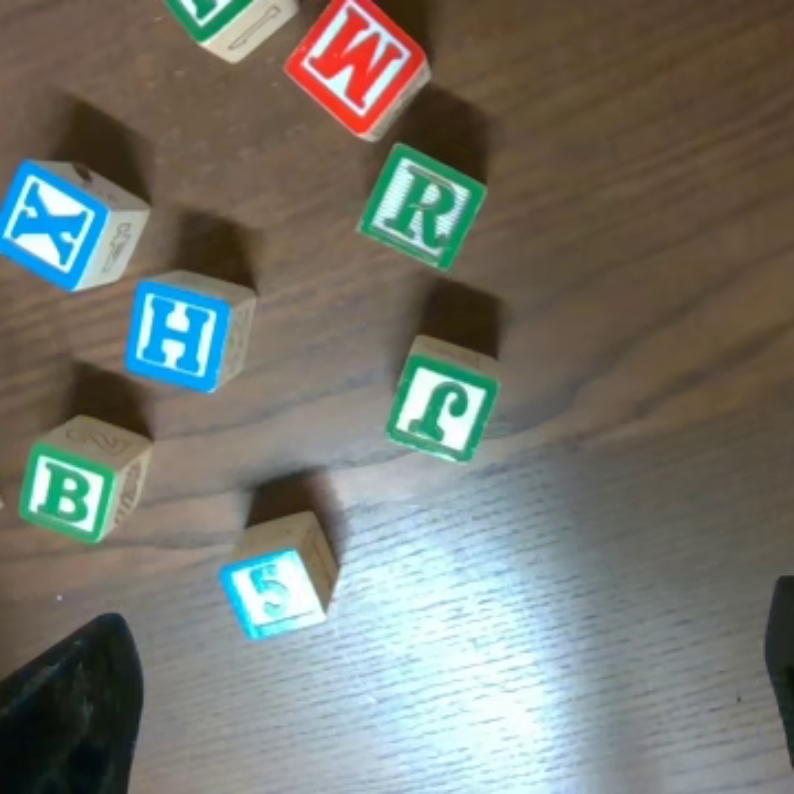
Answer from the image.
Answer false or true: the cube @ (283, 570) is to the right of the green block @ (424, 206). False
Would light from a torch held at the green block @ (424, 206) have to travel left or right across the picture to reach the cube @ (283, 570)? Left
